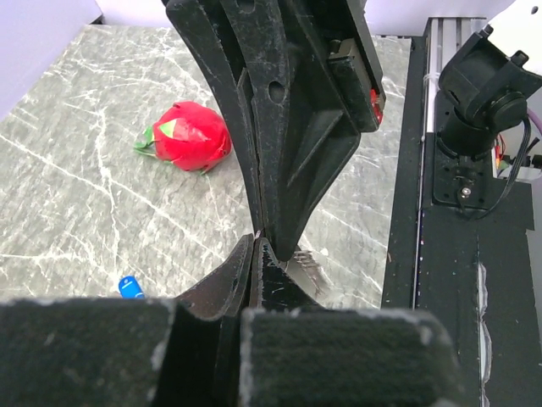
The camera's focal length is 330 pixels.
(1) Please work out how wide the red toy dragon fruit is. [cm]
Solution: 10.1 centimeters
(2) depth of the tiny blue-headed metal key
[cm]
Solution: 41.1 centimeters
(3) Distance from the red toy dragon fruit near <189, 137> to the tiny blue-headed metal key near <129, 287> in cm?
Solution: 20.2 centimeters
